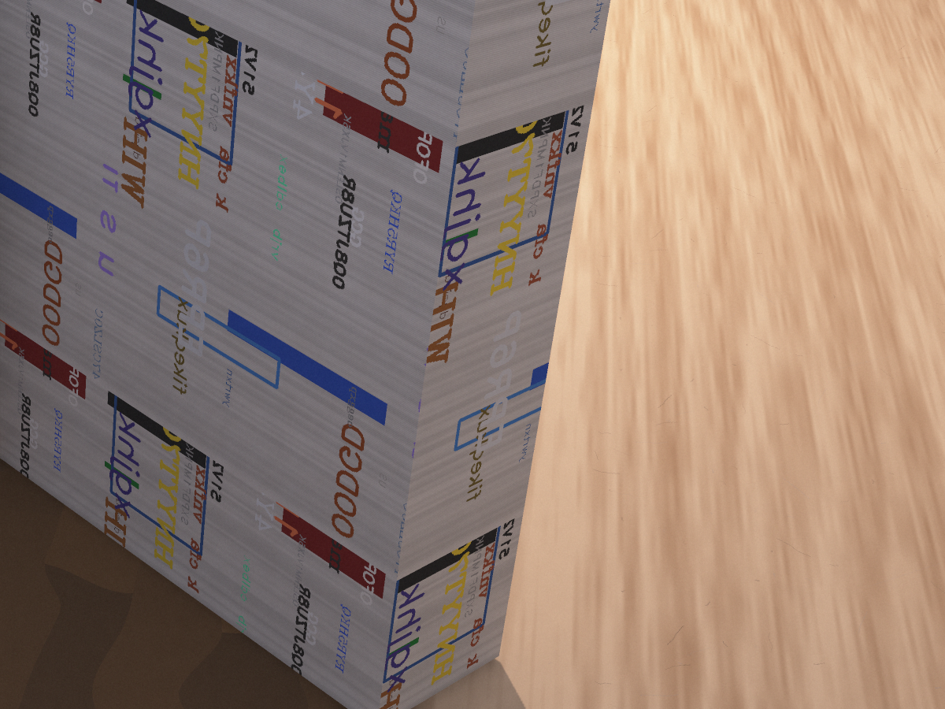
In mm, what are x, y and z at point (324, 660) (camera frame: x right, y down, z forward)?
(-45, 93, 614)

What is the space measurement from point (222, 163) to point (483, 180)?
0.089 metres

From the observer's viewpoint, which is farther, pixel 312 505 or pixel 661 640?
pixel 661 640

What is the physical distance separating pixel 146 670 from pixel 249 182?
0.156m

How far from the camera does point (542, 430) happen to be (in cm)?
77.1

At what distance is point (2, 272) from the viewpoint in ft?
2.198

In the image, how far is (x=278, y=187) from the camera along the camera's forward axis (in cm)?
56.4

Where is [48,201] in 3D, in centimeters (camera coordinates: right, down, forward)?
(-13.4, -4.8, 64.0)

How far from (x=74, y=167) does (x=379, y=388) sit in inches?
5.33

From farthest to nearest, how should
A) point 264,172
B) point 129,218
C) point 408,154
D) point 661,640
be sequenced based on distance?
point 661,640 > point 129,218 > point 264,172 > point 408,154

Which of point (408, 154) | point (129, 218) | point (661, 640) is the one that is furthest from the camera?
point (661, 640)

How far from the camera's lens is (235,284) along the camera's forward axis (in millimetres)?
589

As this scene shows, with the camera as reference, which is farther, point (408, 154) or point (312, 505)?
point (312, 505)

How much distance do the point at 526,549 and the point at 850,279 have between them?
0.942 ft

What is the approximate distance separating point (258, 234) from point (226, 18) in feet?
0.202

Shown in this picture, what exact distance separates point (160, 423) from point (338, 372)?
3.55 inches

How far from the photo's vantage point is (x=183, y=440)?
2.065 ft

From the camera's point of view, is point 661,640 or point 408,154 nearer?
point 408,154

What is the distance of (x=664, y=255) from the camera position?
36.10 inches

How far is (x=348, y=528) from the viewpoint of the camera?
58.7 cm

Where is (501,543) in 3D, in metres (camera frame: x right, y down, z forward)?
(0.009, 0.058, 0.616)

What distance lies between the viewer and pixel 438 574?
59.5 cm

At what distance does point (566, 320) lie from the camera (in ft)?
2.792
